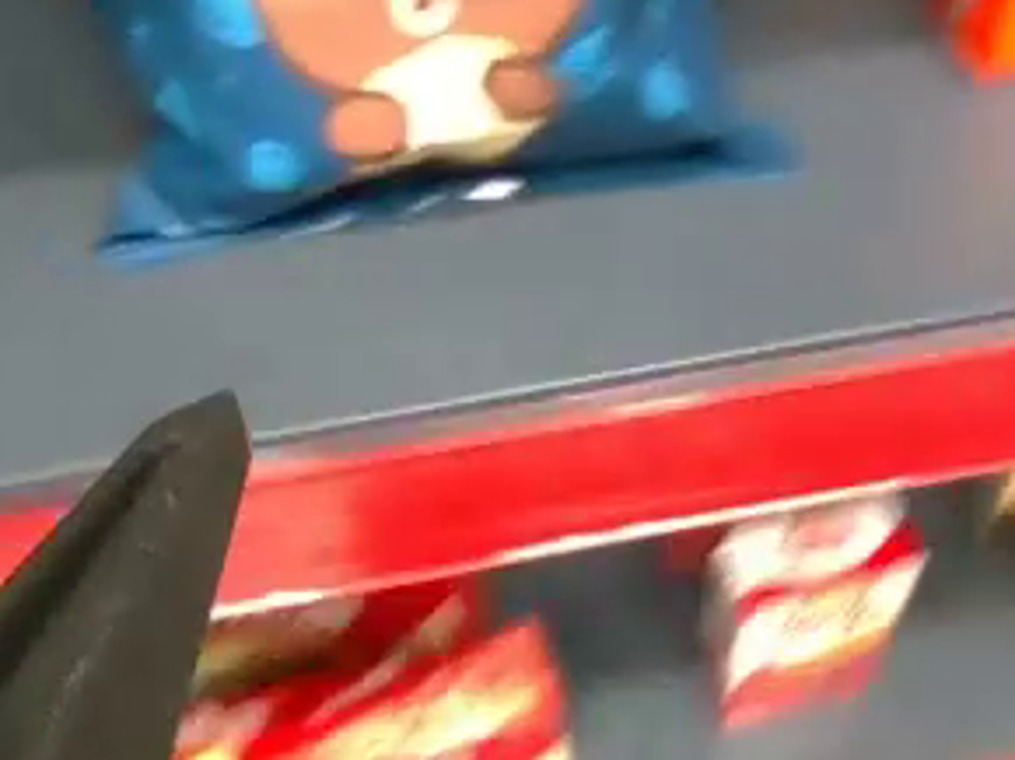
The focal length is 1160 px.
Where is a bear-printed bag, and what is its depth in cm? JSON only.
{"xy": [411, 15], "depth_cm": 30.7}
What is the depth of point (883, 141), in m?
0.391
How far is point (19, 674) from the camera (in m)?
0.085
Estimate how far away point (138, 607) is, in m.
0.094
